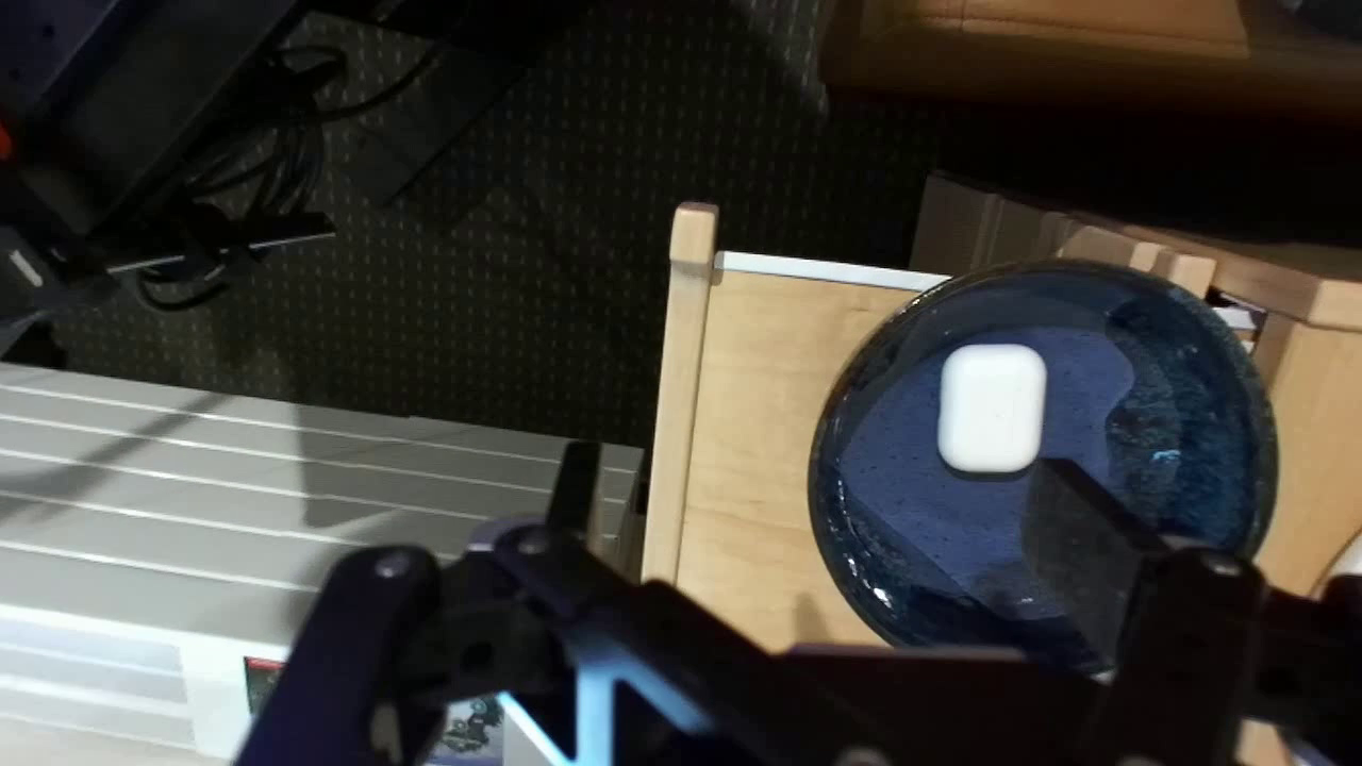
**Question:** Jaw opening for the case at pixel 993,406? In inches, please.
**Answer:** 1.9 inches

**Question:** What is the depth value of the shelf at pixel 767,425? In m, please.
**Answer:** 0.397 meters

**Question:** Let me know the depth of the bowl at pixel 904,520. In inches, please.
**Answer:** 15.3 inches

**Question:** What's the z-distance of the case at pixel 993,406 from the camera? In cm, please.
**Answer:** 35.7 centimeters

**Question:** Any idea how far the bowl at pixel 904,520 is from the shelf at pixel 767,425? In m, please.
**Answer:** 0.083 meters

